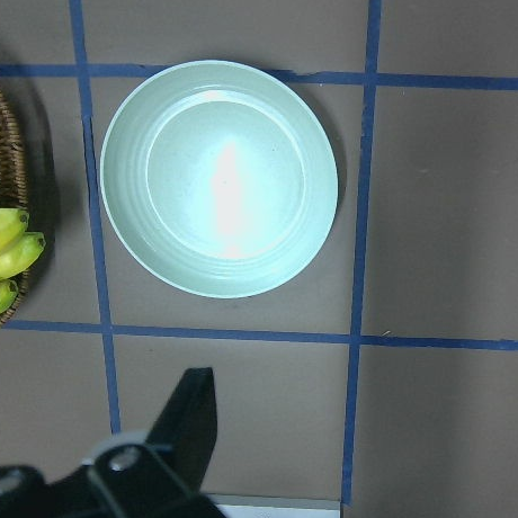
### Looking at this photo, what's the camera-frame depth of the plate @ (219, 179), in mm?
Roughly 452mm from the viewpoint.

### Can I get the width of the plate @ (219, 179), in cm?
Maybe 19.4cm.

